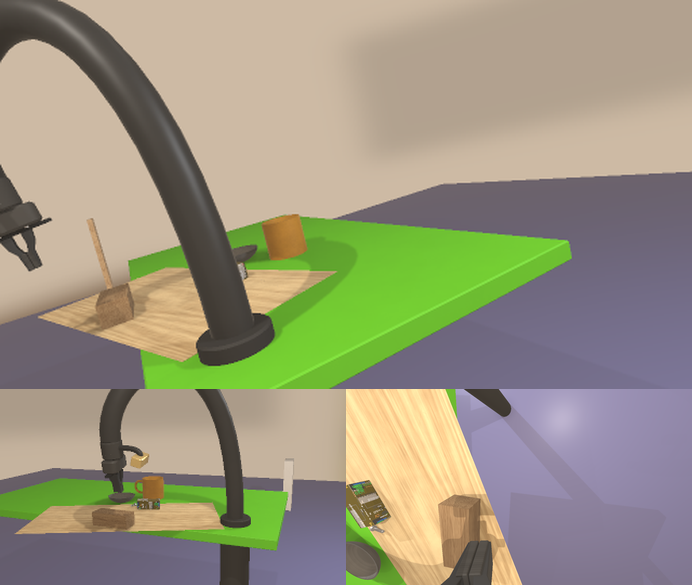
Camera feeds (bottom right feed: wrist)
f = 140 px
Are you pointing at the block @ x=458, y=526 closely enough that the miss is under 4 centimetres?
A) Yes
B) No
B
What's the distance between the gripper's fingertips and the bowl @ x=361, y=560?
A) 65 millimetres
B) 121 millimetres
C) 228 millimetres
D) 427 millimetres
D
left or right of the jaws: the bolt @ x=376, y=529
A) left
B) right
A
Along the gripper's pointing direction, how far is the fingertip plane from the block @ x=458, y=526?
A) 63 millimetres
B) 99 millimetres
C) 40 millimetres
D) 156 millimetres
B
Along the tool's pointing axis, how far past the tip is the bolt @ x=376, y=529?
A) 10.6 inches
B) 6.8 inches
B
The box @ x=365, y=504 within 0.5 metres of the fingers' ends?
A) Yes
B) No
A
